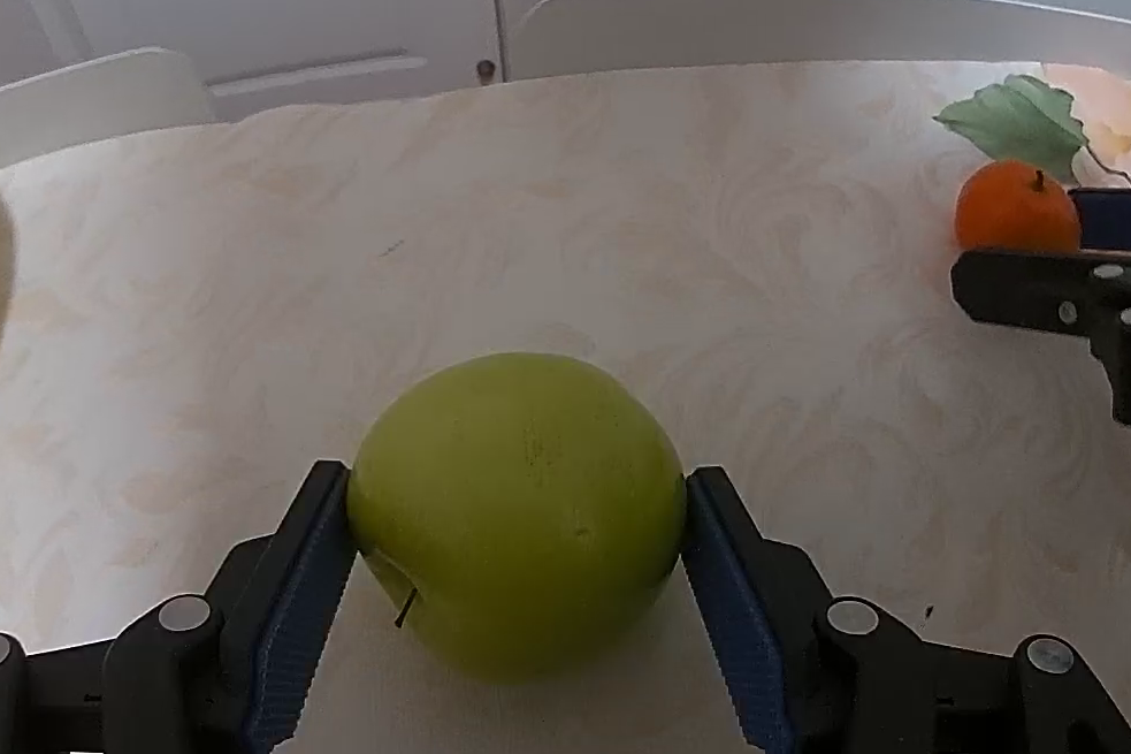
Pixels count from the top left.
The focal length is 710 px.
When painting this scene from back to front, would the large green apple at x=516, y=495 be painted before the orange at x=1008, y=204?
no

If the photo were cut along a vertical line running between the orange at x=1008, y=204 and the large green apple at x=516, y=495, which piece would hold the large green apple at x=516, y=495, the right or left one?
left

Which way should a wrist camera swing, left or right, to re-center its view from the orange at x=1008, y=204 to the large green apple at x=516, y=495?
left

